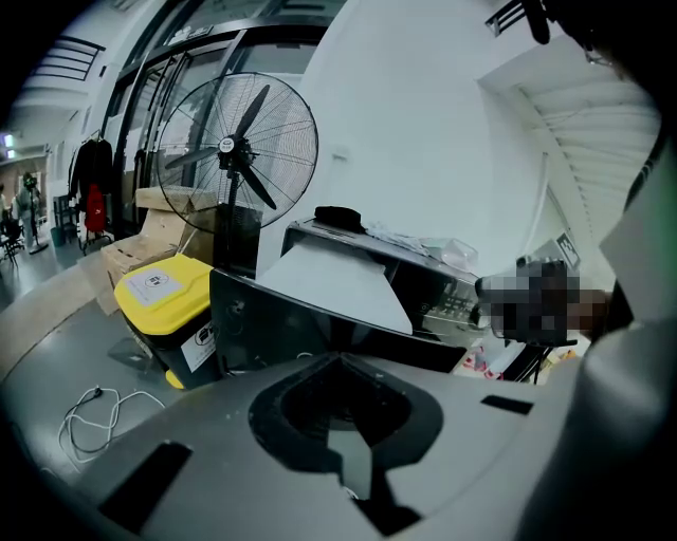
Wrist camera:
Question: Of the standing fan seen at (238, 159) and point (464, 224), which is a longer way from the camera? Tell me briefly.
Answer: Point (464, 224), by depth.

Question: How far does the camera sit from point (371, 254)? Roughly is fine. Tell me briefly.
Answer: I'd say 29 centimetres.

Question: Where along the depth axis is point (264, 148), counting from the camera? Roughly is fine. Tell me briefly.
Answer: Maybe 61 centimetres.

Question: Could you estimate how far point (310, 320) is from the camera? Roughly is fine. Tell me briefly.
Answer: 11 centimetres, roughly.

Question: I want to know how far point (224, 347) is from the camera. Roughly is fine. Tell me briefly.
Answer: About 12 centimetres.

Question: distance from camera to point (405, 191)? Roughly is fine. Tell me briefly.
Answer: Somewhere near 92 centimetres.

Question: Camera-to-point (452, 228) range? Roughly is fine. Tell me briefly.
Answer: It's 101 centimetres away.

